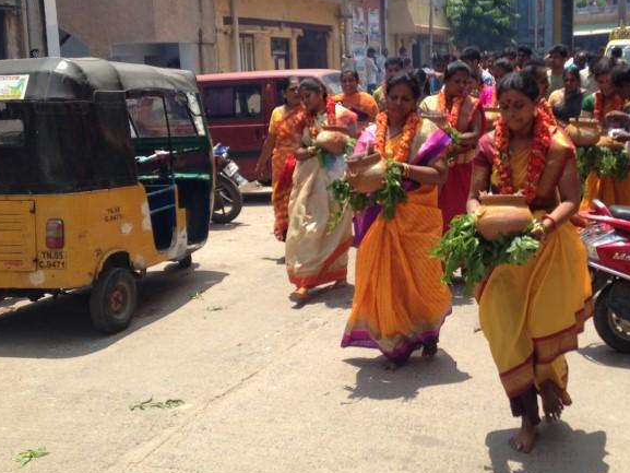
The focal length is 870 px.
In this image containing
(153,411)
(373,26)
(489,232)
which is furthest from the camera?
(373,26)

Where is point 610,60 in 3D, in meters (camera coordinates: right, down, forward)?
(2.48, -1.47, 7.08)

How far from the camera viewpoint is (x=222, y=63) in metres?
21.3

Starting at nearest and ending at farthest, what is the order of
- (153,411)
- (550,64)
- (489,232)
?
(489,232), (153,411), (550,64)

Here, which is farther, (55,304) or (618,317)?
(55,304)

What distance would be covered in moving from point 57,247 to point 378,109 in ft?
11.7

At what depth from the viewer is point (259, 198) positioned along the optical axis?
1333 centimetres

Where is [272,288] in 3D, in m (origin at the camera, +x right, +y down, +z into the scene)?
(-0.37, 0.45, 7.59)

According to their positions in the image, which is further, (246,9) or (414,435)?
(246,9)

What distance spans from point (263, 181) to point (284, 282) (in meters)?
4.44

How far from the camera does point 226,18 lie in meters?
21.5

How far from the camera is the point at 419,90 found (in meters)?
5.21

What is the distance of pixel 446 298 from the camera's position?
531 centimetres

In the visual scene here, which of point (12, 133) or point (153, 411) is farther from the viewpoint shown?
point (12, 133)

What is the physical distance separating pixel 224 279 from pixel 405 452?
4.23 meters

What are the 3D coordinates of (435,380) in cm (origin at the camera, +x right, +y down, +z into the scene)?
(70, 84, 507)

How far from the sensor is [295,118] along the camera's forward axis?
8.10 m

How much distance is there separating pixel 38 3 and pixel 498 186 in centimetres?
1171

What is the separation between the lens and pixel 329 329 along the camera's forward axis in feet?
20.5

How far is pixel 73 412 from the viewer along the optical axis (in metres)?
4.87

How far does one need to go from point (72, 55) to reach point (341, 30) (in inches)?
492

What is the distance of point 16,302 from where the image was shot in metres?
7.62

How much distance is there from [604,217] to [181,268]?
4.58m
